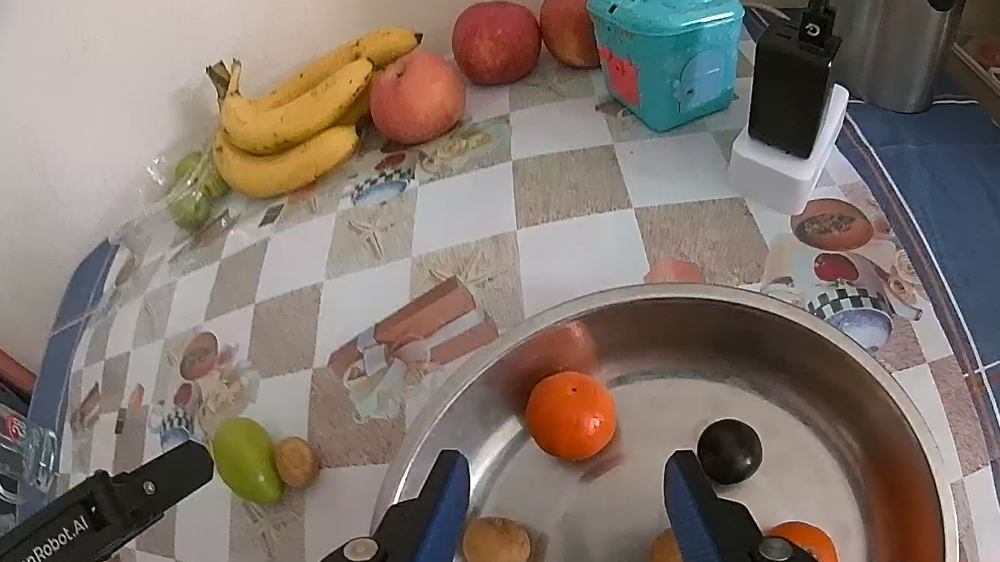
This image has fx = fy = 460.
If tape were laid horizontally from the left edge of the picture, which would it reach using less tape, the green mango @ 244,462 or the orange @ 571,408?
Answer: The green mango
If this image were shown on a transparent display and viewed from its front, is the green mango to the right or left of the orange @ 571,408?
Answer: Left
